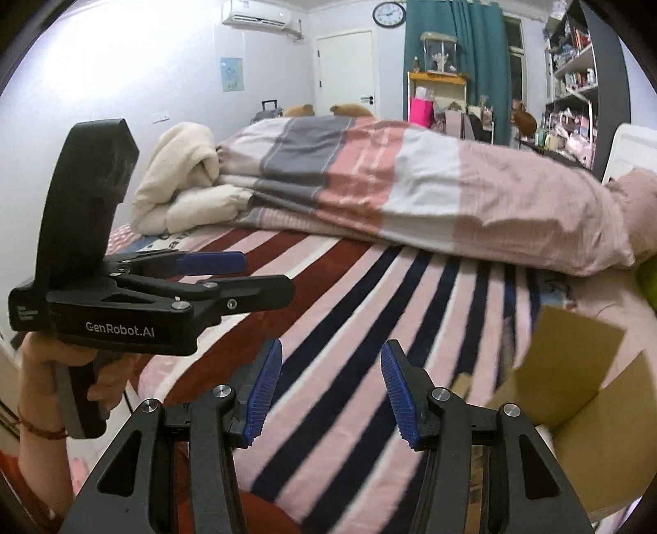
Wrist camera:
The camera sees the spot at pixel 394,267 at a depth of 499 mm.
The distance from the camera to the spot at pixel 406,299 comes out to 420 mm.
Between the spot at pixel 250,116 and the spot at pixel 254,339, the one that lies farther from the camera is the spot at pixel 250,116.
The camera depth at the spot at pixel 308,98 is 2690 mm.
The spot at pixel 246,482 has a depth from the camera of 196 mm.
The distance from the camera to the spot at pixel 469,90 is 1706 mm.
The actual distance between the spot at pixel 246,482 and the spot at pixel 406,299 is close to 365 mm.
The direct distance between the spot at pixel 394,267 and the spot at pixel 308,98 works out to 3233 mm.
